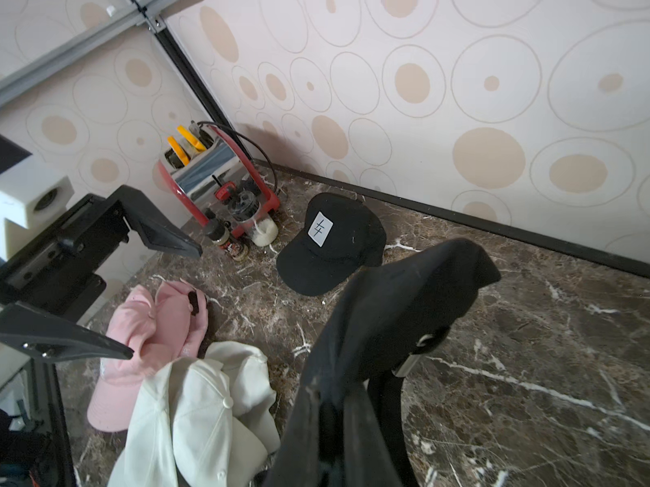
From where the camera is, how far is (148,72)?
719mm

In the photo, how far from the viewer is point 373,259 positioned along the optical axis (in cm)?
48.4

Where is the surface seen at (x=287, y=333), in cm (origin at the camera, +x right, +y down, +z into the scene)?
(-6.5, 14.8, 48.3)

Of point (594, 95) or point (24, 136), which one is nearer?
point (594, 95)

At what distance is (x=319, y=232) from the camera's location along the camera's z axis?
51.8 centimetres

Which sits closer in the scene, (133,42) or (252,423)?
(252,423)

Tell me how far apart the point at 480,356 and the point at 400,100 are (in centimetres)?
37.6

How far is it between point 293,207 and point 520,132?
47.0 cm

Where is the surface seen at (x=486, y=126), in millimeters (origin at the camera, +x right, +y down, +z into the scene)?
(230, -155, 382)

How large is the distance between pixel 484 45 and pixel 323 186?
426 millimetres

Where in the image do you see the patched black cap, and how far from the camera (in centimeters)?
[329, 242], 50.3 centimeters

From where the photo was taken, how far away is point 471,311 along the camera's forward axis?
1.274 feet

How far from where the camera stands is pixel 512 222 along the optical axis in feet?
1.509

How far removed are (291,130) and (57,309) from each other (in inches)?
22.99

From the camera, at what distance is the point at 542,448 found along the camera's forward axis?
0.285 m

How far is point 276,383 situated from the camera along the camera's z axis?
43.9 centimetres

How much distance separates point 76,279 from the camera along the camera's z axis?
0.244m

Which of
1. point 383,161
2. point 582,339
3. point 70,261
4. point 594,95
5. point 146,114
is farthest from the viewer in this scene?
point 146,114
